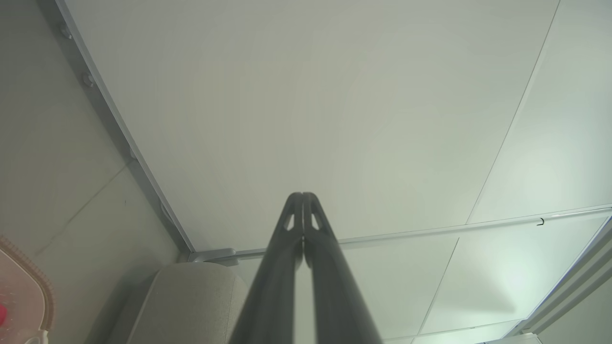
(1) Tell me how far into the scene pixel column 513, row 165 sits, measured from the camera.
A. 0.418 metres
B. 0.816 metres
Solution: B
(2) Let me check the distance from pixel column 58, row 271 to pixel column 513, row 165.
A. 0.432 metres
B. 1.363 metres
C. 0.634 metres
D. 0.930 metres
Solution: B
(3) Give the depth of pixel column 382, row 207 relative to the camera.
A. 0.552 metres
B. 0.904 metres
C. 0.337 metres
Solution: B
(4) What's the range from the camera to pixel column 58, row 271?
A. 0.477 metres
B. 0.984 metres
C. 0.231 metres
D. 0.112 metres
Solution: A
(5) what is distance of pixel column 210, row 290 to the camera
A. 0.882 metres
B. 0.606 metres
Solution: B
